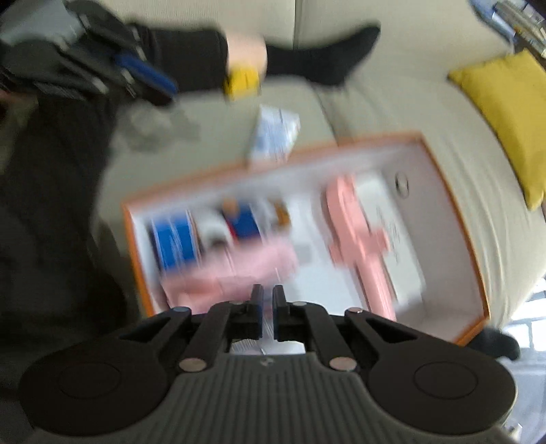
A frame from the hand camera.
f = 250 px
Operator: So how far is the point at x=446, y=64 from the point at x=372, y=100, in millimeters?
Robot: 471 mm or so.
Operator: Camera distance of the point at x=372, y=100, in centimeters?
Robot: The point at x=372, y=100 sits about 39.3 cm away.
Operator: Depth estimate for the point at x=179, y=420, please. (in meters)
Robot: I'd estimate 0.036 m.
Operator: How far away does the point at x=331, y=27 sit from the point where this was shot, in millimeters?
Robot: The point at x=331, y=27 sits about 384 mm away.
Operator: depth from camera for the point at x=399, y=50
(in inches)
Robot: Looks like 18.3 in.
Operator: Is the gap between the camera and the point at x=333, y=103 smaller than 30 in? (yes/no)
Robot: Yes
